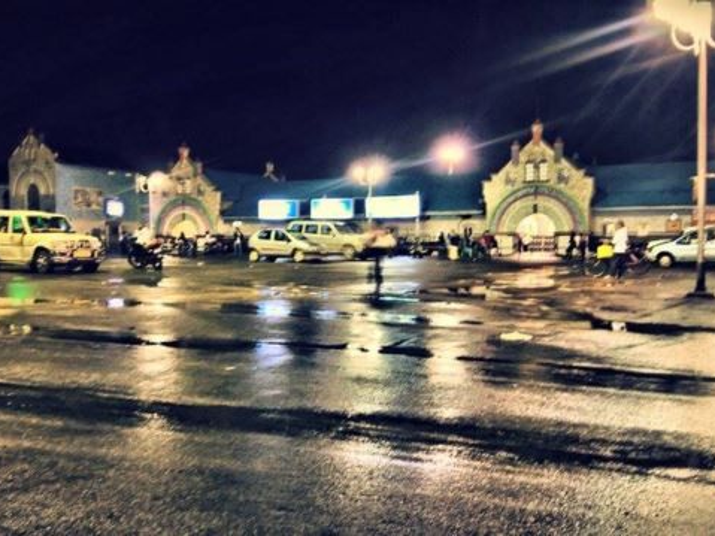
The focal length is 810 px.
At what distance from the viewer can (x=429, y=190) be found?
189ft

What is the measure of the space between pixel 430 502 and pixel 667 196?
154 ft

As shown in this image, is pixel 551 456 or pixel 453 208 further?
pixel 453 208

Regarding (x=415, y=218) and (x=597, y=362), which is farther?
(x=415, y=218)

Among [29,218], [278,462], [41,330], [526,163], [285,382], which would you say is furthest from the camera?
[526,163]

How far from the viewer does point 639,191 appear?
49.2 metres

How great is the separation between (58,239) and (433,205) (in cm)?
3365

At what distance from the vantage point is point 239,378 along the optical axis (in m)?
8.17

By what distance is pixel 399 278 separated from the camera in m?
24.9

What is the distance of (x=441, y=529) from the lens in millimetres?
4069

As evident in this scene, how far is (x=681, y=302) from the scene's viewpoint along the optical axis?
16.5 metres

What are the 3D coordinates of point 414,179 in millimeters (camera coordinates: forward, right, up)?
(59216, 4160, 6461)

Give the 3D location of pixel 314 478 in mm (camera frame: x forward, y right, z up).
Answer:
(4897, -263, -1278)

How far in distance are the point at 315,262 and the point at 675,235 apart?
2173 centimetres

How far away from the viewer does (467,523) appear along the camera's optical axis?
163 inches

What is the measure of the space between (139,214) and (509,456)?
229 feet

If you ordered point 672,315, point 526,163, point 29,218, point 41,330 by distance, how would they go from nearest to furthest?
point 41,330 → point 672,315 → point 29,218 → point 526,163

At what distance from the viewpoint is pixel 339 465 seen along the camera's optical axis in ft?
17.0

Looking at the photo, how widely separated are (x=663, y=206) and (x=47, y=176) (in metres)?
47.9

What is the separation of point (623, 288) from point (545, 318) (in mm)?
7809

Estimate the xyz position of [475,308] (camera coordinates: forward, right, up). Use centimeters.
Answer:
(1544, 225, -77)

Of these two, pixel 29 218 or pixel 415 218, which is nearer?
pixel 29 218

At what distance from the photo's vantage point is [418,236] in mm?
52777
